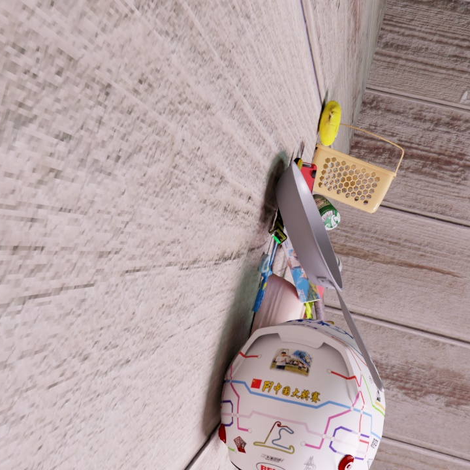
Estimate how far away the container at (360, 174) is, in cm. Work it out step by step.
Opposite edges: (315, 146), (396, 175)
Real size parallel to the image plane ≈ 19.2 cm
Size in pixels = √((396 - 315)² + (175 - 146)²) = 86 px
Focal length ≈ 600 px
Distance = focal length · real size / size in pixels = 600 · 19.2 / 86 = 134.0 cm
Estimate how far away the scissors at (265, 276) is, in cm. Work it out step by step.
Opposite edges: (272, 241), (257, 311)
Real size parallel to the image plane ≈ 11.6 cm
Size in pixels = √((272 - 257)² + (311 - 241)²) = 72 px
Distance = focal length · real size / size in pixels = 600 · 11.6 / 72 = 96.7 cm
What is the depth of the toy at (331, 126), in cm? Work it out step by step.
Opposite edges: (333, 100), (325, 146)
Real size parallel to the image plane ≈ 9.7 cm
Size in pixels = √((333 - 325)² + (146 - 100)²) = 47 px
Distance = focal length · real size / size in pixels = 600 · 9.7 / 47 = 123.8 cm
